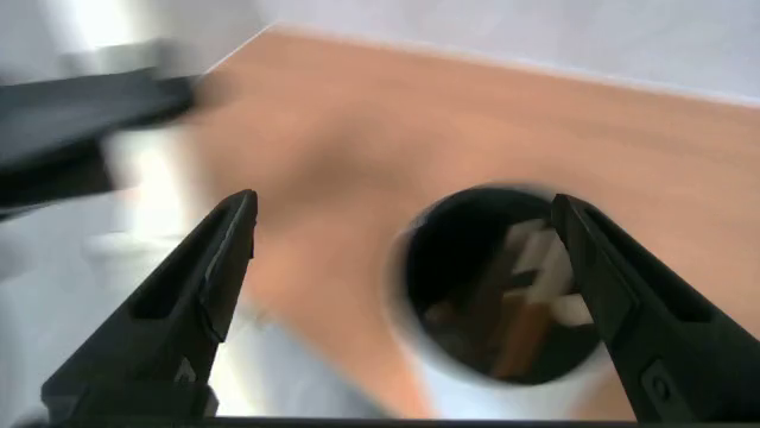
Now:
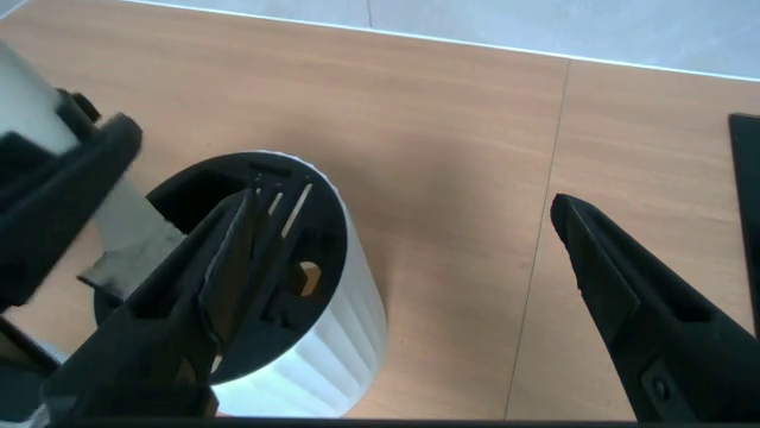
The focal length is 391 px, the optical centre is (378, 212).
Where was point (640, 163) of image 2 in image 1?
out of view
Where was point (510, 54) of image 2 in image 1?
[731, 103]
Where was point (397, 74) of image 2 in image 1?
[590, 115]
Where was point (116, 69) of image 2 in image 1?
[323, 92]
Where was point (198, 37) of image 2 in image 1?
[392, 68]
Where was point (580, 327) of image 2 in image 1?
out of view
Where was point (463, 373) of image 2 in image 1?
out of view
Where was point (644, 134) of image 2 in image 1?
out of view
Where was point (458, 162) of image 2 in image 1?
[663, 213]
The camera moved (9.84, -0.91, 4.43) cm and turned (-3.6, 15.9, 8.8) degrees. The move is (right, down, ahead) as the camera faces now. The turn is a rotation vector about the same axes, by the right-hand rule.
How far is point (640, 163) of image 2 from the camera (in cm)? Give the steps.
Match in image 1: out of view, so can't triangulate
Depth by eye ≈ 49.7 cm
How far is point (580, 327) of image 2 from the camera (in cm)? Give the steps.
Match in image 1: out of view, so can't triangulate
Depth by eye ≈ 39.0 cm
